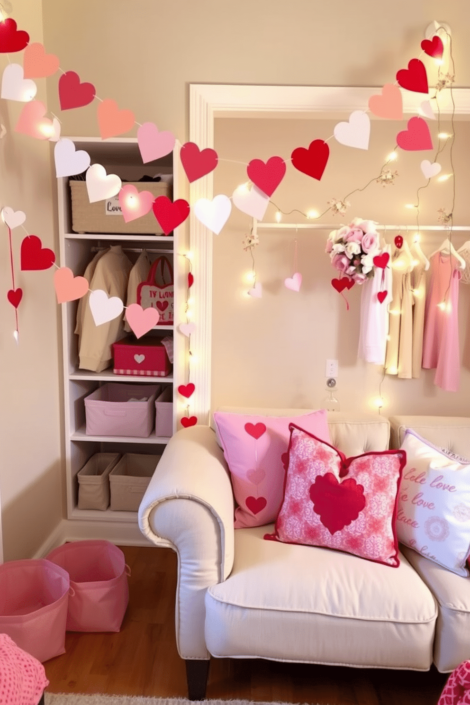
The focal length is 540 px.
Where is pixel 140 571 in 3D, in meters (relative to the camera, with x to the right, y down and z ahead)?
(-0.43, 1.00, 2.46)

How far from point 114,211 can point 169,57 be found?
725 mm

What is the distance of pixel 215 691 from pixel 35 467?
1159mm

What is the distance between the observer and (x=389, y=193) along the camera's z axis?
9.39 ft

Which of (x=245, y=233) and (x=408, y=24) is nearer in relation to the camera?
(x=408, y=24)

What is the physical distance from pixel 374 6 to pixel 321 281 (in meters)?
1.27

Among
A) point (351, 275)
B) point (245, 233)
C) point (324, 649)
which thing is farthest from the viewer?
point (245, 233)

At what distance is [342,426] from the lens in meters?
2.29

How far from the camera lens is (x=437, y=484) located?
6.19 feet

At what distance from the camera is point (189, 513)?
5.65 feet

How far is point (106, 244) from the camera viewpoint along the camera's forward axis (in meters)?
2.79

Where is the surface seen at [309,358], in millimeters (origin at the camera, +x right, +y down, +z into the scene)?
(415, 36, 2998)

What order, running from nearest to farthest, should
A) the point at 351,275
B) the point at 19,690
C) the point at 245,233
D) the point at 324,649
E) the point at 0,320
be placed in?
the point at 19,690 → the point at 324,649 → the point at 0,320 → the point at 351,275 → the point at 245,233

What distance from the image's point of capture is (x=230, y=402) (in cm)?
307

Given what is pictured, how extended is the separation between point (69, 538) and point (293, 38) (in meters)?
2.54

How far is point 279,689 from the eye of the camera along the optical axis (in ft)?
5.96

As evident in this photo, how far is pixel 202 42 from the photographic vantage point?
7.69ft

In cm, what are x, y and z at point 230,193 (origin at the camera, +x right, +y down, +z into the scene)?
(-2, -86, 291)

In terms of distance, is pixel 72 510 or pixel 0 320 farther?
pixel 72 510

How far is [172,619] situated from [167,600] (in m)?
0.13

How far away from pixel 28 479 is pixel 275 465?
1.06 meters

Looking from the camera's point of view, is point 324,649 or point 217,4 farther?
point 217,4

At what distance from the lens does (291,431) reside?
6.68 feet
